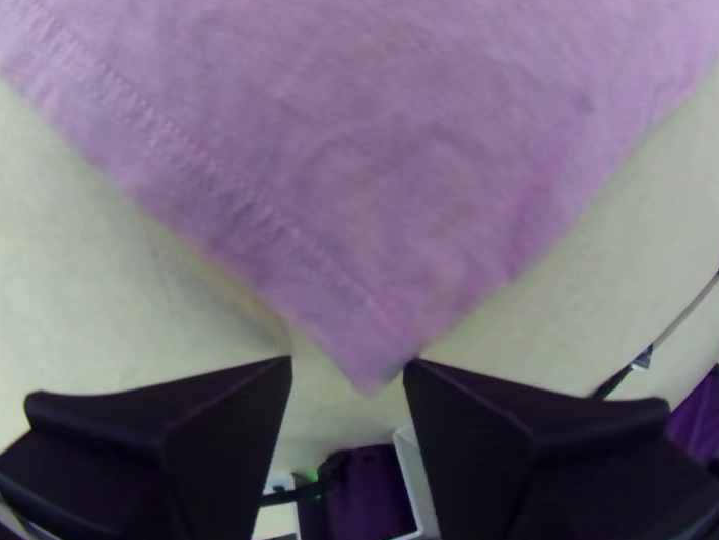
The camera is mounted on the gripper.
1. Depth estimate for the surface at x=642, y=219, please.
0.120 m.
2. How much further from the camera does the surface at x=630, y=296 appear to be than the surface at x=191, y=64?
0.084 m.
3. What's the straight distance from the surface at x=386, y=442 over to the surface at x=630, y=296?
0.155 m.
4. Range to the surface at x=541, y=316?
0.137 m.
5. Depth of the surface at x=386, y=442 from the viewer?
0.168 m.
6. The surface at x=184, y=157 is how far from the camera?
0.076 m.
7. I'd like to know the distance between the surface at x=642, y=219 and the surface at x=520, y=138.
0.087 m.
